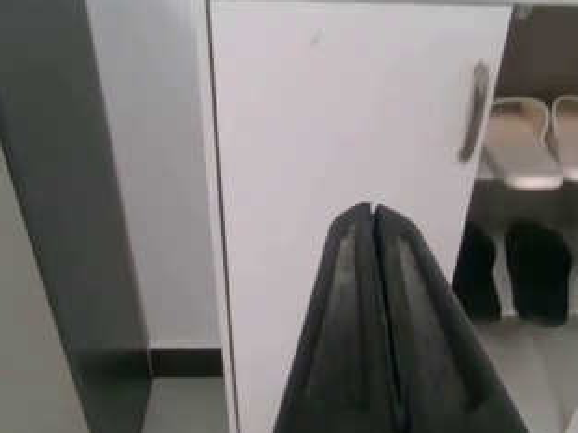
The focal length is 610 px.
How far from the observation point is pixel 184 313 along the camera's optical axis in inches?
44.39

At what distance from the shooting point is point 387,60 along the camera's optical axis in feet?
1.838

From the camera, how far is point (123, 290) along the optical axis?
1000mm

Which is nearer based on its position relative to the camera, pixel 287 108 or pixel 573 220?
pixel 287 108

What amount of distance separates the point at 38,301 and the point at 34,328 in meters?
0.042

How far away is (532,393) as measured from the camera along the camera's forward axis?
959mm

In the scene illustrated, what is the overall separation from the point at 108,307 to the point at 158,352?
26.9 cm

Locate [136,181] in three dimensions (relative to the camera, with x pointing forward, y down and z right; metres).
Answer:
(0.973, -0.054, -0.237)

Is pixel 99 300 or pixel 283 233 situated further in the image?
pixel 99 300

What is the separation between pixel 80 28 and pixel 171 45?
0.389ft

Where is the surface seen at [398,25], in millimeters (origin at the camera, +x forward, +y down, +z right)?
(544, -169, 98)

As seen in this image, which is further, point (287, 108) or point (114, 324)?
point (114, 324)

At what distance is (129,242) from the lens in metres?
1.029

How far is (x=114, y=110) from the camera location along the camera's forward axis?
0.907 meters

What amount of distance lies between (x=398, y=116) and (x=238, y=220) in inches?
7.80

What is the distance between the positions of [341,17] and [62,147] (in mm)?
385

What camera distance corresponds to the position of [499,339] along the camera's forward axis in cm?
104.0

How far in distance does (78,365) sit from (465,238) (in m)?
0.557

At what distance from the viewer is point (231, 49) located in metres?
0.549

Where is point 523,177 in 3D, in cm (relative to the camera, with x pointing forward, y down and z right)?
(65.7, -4.3, 25.9)

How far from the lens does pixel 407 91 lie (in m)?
0.578
